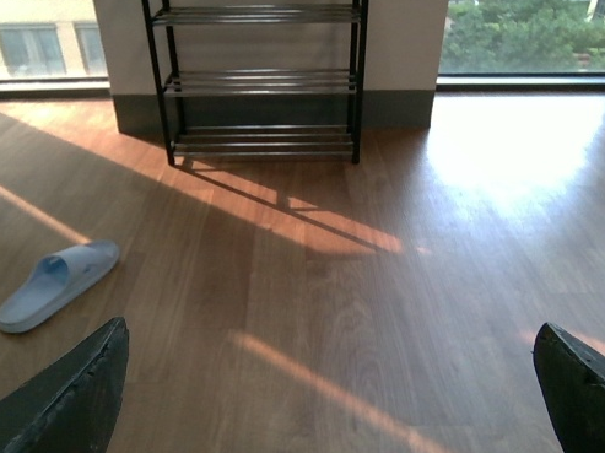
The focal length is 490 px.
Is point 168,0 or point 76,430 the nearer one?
point 76,430

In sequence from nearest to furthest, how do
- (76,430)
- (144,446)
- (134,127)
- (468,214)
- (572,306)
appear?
(76,430) < (144,446) < (572,306) < (468,214) < (134,127)

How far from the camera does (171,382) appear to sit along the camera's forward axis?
0.71 m

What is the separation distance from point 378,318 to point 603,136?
103.7 cm

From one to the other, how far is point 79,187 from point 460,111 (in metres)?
1.15

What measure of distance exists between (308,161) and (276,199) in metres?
0.21

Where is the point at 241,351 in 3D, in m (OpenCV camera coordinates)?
(-0.096, 0.195, 0.758)

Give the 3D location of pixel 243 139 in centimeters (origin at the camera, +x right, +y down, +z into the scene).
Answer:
(-16.7, -24.7, 138.3)

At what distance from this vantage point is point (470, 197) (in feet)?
3.77

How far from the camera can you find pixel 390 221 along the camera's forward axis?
3.460ft

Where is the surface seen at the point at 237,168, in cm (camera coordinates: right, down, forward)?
(-16.6, -14.7, 124.0)

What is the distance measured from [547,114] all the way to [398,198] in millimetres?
742

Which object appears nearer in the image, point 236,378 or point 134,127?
point 236,378

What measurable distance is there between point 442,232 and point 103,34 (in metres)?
0.99

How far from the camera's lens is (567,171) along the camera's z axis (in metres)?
1.25

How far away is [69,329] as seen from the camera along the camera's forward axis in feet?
2.60

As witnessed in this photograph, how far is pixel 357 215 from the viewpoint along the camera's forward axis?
107.6 cm

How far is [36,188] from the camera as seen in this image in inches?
45.08

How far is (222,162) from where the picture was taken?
1270 mm

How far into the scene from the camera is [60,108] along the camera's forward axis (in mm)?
1551

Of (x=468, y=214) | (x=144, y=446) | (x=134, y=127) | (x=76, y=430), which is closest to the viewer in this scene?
(x=76, y=430)

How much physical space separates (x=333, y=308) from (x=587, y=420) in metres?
0.76

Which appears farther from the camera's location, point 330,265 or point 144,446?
point 330,265
